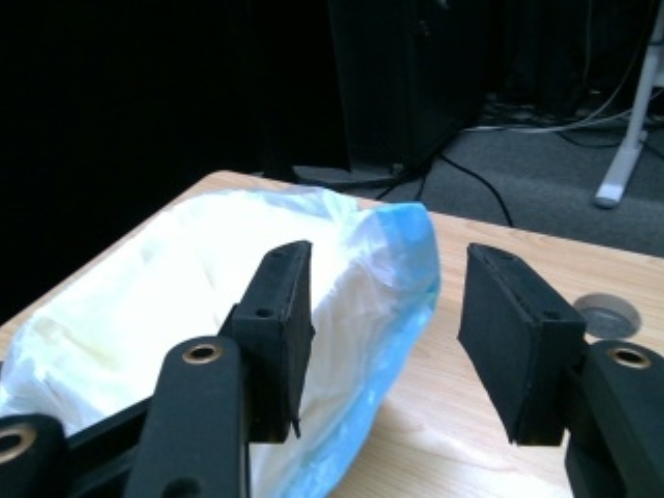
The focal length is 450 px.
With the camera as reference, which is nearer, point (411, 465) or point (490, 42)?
point (411, 465)

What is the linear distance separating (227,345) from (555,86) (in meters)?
2.039

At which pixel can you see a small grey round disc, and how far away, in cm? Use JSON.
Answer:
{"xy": [606, 314], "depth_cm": 35.3}

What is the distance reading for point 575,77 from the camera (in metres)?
1.703

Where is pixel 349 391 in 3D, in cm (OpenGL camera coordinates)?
(1.0, -8.0, -25.3)

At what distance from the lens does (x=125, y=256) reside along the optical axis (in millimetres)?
302

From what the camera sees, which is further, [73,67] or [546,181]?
[546,181]

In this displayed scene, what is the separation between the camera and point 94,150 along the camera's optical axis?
1079 mm

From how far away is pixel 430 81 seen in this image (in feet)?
5.167

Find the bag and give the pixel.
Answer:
(223, 312)

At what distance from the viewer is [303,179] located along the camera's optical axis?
1.809 metres

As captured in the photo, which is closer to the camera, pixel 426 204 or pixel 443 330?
pixel 443 330

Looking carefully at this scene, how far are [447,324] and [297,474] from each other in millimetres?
195

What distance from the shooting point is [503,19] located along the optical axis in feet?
5.959

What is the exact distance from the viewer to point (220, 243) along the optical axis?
1.080ft

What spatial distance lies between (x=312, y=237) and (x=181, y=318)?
0.108 meters

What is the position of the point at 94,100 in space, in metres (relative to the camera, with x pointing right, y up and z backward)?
(-0.546, 0.342, -1.053)

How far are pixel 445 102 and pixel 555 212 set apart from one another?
0.598 meters

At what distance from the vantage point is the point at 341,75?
62.58 inches
